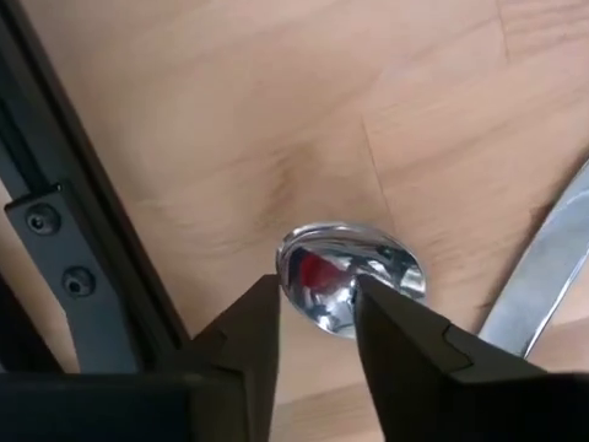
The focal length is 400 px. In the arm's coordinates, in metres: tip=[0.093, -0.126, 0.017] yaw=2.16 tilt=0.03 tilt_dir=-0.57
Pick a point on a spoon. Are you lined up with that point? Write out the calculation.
Spoon: at (330, 252)
Going straight down, the gripper lands at: (309, 268)
Offset right in the picture ≈ 0.007 m
Offset up in the picture ≈ 0.005 m
Picture right, in the arm's axes = (cos(yaw), sin(yaw)) = (cos(2.16), sin(2.16)) = (-0.556, 0.831)
Picture up, in the arm's axes = (-sin(yaw), cos(yaw)) = (-0.831, -0.556)
Move = offset right × picture right + offset up × picture up = 0.007 × (-0.556, 0.831) + 0.005 × (-0.831, -0.556) = (-0.008, 0.003) m
Target = tip + move = (0.093, -0.126) + (-0.008, 0.003) = (0.085, -0.123) m
Distance to move = √((-0.008)² + 0.003²) = 0.009 m
Lined up (within 0.02 m)? 0.009 < 0.02, so yes
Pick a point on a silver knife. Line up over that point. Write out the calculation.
Silver knife: at (555, 257)
Going straight down, the gripper lands at: (309, 268)
Offset right in the picture ≈ 0.085 m
Offset up in the picture ≈ -0.001 m
Picture right, in the arm's axes = (cos(yaw), sin(yaw)) = (cos(2.16), sin(2.16)) = (-0.556, 0.831)
Picture up, in the arm's axes = (-sin(yaw), cos(yaw)) = (-0.831, -0.556)
Move = offset right × picture right + offset up × picture up = 0.085 × (-0.556, 0.831) + (-0.001) × (-0.831, -0.556) = (-0.046, 0.071) m
Target = tip + move = (0.093, -0.126) + (-0.046, 0.071) = (0.047, -0.055) m
Distance to move = √((-0.046)² + 0.071²) = 0.085 m
Lined up before moving (within 0.02 m)? 0.085 ≥ 0.02, so no
